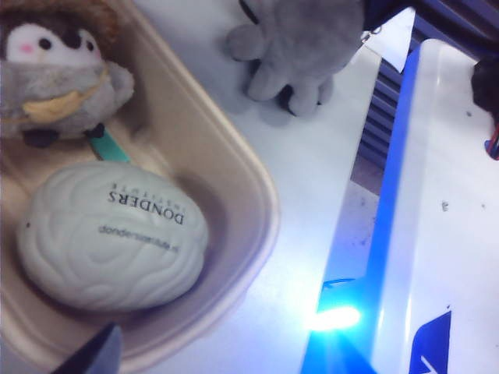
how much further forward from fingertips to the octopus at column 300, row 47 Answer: Around 15.5 centimetres.
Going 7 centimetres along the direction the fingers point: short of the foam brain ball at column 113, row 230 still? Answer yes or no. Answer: No.
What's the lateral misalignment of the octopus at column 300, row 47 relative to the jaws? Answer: Right: 3.3 centimetres.
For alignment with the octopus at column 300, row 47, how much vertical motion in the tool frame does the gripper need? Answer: Up: 5.1 centimetres.
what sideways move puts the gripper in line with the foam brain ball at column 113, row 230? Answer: Left: 4.2 centimetres.
